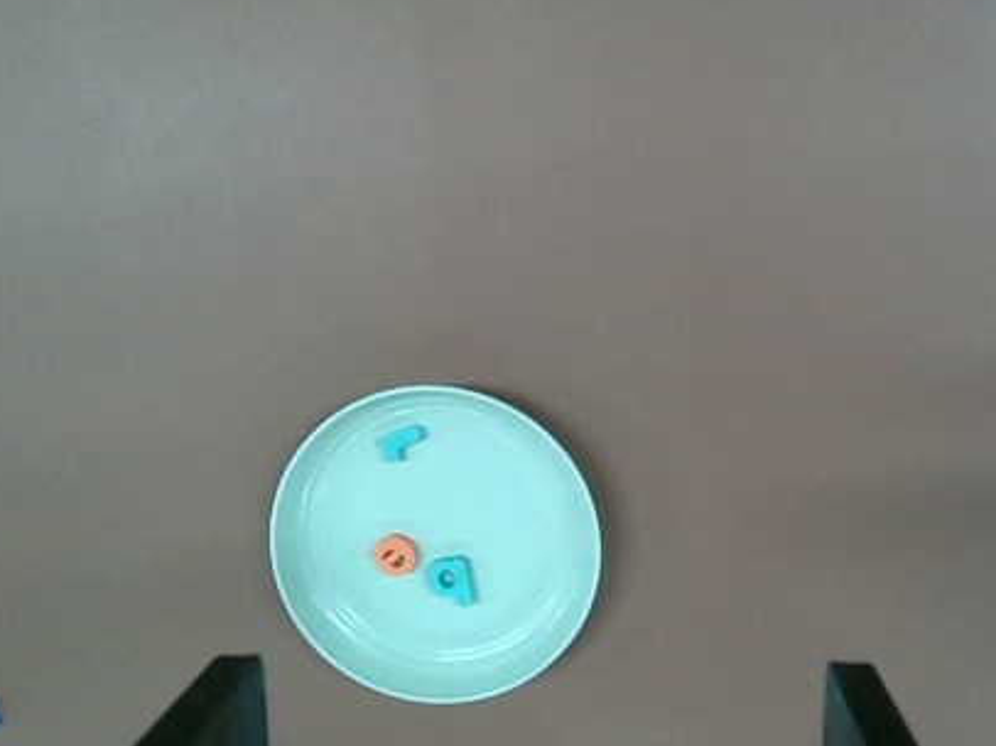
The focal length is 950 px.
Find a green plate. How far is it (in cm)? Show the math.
Position in the image: (332, 590)
Endpoints: (271, 544), (602, 544)
Span in pixels = 602 − 271 = 331 px
Physical span ≈ 19.9 cm
Depth = focal length × physical span ÷ span in pixels = 950 × 19.9 ÷ 331 = 57.1 cm
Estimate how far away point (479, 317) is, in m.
0.568
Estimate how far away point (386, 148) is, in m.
0.554
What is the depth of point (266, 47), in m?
0.547
